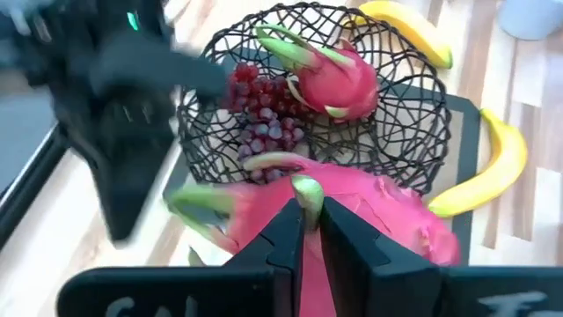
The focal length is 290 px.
Q: Compared with the jaws, is the fruit at [484, 187] on the left or the right?
A: With respect to the fingers, the fruit at [484, 187] is located on the right.
Q: Compared with the jaws, is the basket at [391, 143] on the left or the right?
A: With respect to the fingers, the basket at [391, 143] is located on the right.
Q: Looking down the gripper's axis, how far ahead of the tips is the basket at [391, 143]?
A: Ignoring sideways offset, the basket at [391, 143] is ahead of the fingertips along the tool axis by 30.5 cm.
